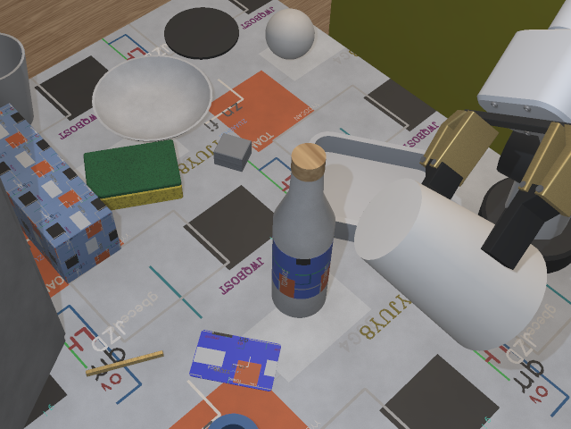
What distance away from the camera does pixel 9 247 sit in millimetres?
664

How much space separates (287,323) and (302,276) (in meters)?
0.085

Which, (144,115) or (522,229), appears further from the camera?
(144,115)

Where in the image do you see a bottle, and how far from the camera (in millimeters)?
[302,237], 740 millimeters

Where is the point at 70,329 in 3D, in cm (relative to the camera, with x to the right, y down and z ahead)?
(-22.7, 12.1, 84.2)

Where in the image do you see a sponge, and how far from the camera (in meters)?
(134, 174), 0.928 meters

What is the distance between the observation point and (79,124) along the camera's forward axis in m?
1.014

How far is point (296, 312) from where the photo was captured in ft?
2.779

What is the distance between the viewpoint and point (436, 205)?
19.51 inches

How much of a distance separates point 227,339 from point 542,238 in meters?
0.363

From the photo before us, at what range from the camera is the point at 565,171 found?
46.9cm

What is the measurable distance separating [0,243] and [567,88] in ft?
1.460

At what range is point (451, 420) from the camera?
2.600ft

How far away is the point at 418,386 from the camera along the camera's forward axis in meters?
0.813

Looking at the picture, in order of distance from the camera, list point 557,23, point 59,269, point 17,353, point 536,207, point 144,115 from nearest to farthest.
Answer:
point 536,207 → point 557,23 → point 17,353 → point 59,269 → point 144,115

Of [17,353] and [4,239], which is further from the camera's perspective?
[17,353]

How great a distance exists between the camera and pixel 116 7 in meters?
2.359

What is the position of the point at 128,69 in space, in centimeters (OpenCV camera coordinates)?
(-20.6, -19.0, 104.5)

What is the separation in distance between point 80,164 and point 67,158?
0.020 metres
